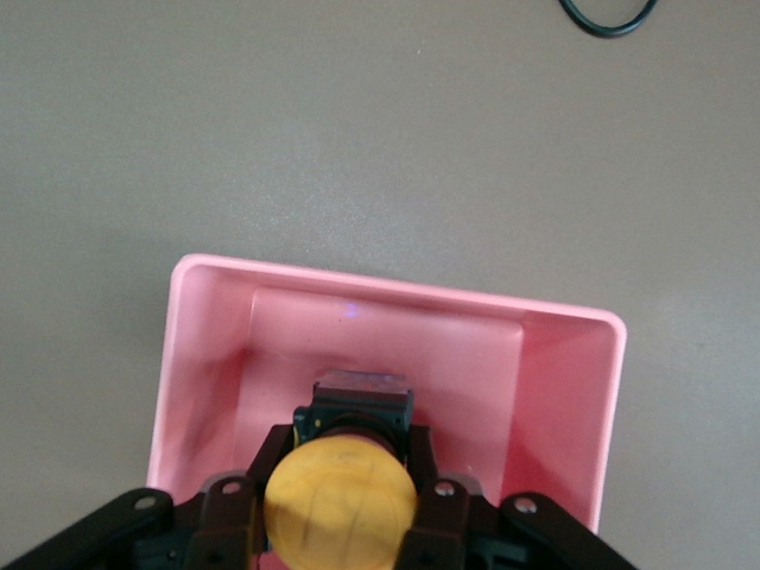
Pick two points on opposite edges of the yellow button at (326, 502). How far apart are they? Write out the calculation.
Real size ≈ 3.7 cm
Edge pixels: (265, 502), (416, 502)
Size in the image = 416 − 265 = 151 px
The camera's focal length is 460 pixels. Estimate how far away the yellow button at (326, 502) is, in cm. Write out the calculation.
Depth = focal length × real size ÷ size in the image = 460 × 3.7 ÷ 151 = 11.3 cm
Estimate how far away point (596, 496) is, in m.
0.150
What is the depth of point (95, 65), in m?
0.208
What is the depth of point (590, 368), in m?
0.161
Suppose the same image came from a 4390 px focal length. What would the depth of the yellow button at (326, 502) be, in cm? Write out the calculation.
Depth = focal length × real size ÷ size in the image = 4390 × 3.7 ÷ 151 = 107.6 cm
